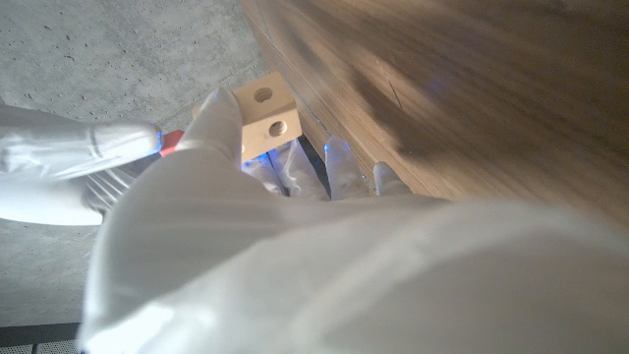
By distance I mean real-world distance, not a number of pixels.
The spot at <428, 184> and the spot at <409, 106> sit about 7 cm from each other.
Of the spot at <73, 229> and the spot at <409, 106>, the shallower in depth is the spot at <409, 106>.
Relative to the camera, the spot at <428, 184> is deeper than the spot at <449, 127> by 6 cm.
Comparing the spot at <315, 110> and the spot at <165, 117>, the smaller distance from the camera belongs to the spot at <315, 110>.
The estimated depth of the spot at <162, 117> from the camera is 68 cm.
